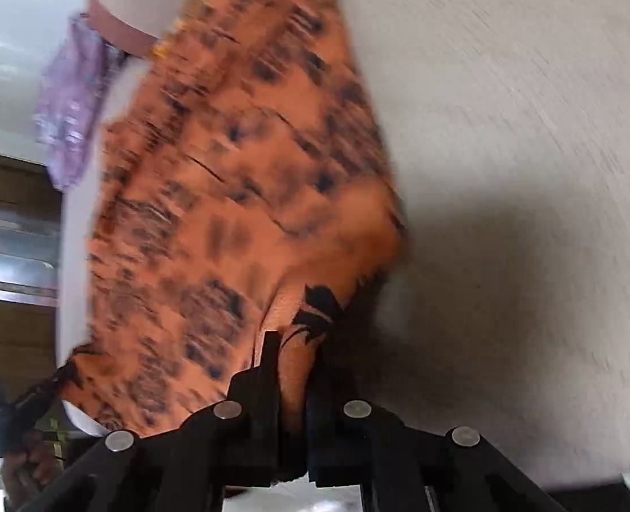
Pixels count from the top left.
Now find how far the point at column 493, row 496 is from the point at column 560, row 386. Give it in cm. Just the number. 6.4
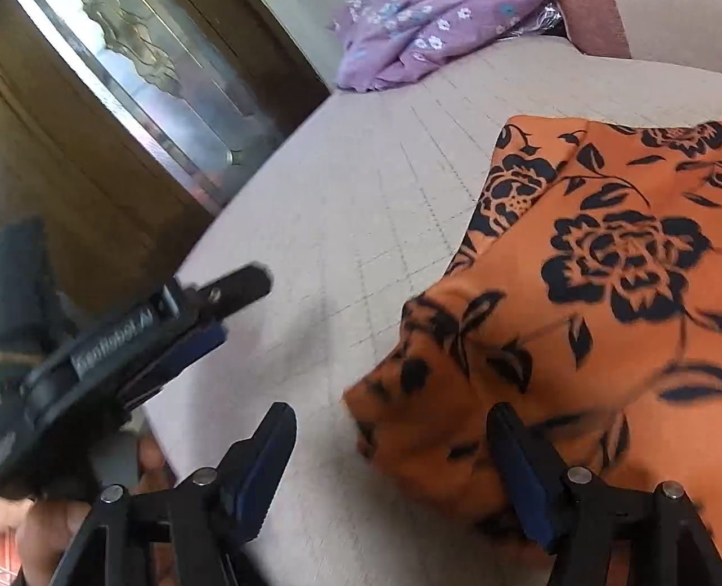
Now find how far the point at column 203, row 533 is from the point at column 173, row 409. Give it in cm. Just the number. 30.5
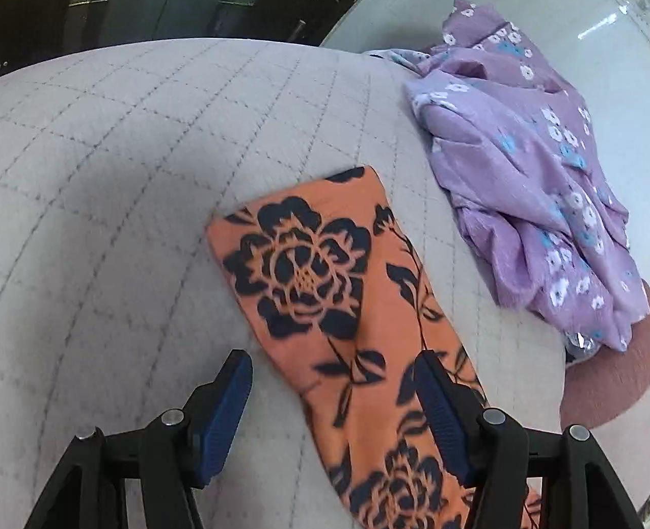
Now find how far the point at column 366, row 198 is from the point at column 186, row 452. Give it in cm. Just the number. 15.8
